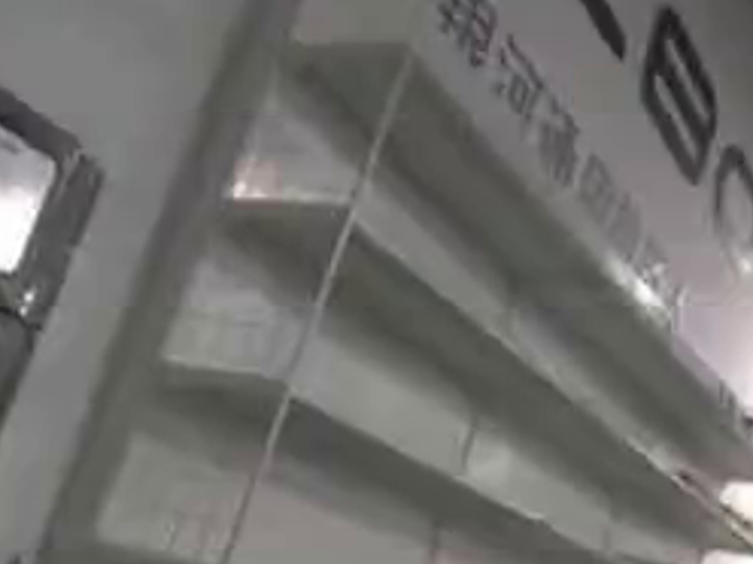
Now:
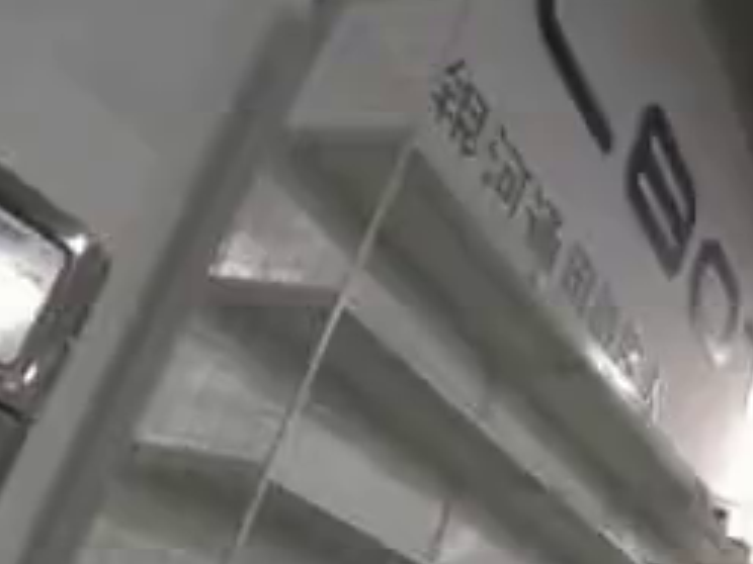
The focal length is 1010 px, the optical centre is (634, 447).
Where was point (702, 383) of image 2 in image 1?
[729, 292]
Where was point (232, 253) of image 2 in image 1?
[244, 174]
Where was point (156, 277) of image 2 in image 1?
[171, 200]
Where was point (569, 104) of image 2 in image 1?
[580, 9]
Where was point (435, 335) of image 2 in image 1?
[453, 250]
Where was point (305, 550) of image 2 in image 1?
[335, 465]
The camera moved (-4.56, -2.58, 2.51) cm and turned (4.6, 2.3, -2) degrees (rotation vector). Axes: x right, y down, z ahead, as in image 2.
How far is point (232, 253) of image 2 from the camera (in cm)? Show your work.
Match in image 1: (244, 174)
Lens distortion: small
With the camera's turn undone = (244, 174) rotated by (-4.6, -2.3, 2) degrees = (213, 242)
Disparity in x = 213 - 232 = -19 px
Pixels from centre = 213 - 634 = -421 px
Depth = (focal length * move right - pixels from centre * move ahead) / disparity = (1010 * (-4.56) - (-421) * 2.51) / (-19) = (-4605.6 - (-1056.71)) / (-19) = -3548.89 / (-19) = 186.8 cm
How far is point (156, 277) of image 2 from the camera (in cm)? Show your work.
Match in image 1: (171, 200)
Lens distortion: small
With the camera's turn undone = (171, 200) rotated by (-4.6, -2.3, 2) degrees = (137, 264)
Disparity in x = 137 - 156 = -19 px
Pixels from centre = 137 - 634 = -497 px
Depth = (focal length * move right - pixels from centre * move ahead) / disparity = (1010 * (-4.56) - (-497) * 2.51) / (-19) = (-4605.6 - (-1247.47)) / (-19) = -3358.13 / (-19) = 176.7 cm
